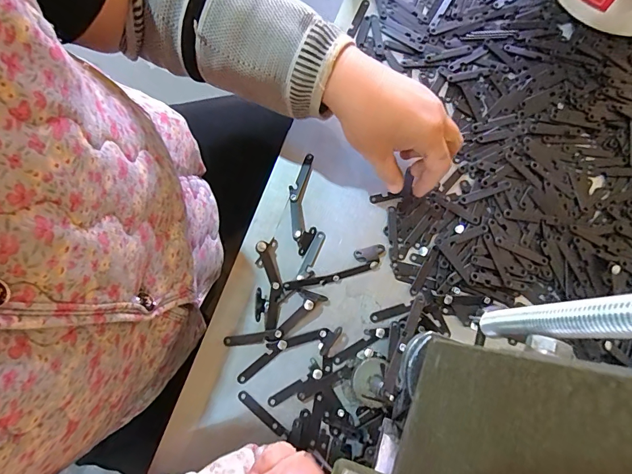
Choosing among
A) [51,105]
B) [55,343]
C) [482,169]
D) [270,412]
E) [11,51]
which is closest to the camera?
[11,51]

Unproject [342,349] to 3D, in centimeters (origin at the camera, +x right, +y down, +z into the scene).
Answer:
(2.3, 10.0, 34.8)

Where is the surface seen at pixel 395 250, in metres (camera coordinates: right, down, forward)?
(0.074, 0.013, 0.367)

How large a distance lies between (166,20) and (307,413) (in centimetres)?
33.9

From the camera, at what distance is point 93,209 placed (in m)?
0.232

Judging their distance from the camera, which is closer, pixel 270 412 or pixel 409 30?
pixel 270 412

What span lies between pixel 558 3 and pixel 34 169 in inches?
20.23

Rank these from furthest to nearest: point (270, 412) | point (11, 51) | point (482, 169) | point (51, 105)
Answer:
point (482, 169), point (270, 412), point (51, 105), point (11, 51)

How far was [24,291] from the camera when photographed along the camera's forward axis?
0.675 feet

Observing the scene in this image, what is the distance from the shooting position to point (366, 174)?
38.1 cm

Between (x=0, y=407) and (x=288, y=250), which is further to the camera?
(x=288, y=250)

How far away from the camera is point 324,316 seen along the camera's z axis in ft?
1.154

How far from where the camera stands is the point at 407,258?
0.366 meters

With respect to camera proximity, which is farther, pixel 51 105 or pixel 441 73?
pixel 441 73

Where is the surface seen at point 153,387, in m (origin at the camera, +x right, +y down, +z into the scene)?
(-0.181, 0.168, 0.437)

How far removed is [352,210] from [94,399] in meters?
0.252

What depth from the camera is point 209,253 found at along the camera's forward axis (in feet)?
1.558

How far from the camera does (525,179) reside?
38.1 cm

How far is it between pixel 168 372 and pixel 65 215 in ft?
0.955

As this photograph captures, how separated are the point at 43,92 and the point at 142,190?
0.096 metres

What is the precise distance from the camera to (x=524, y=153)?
0.387m

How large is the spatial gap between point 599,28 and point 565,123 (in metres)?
0.119

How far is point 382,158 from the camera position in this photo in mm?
326
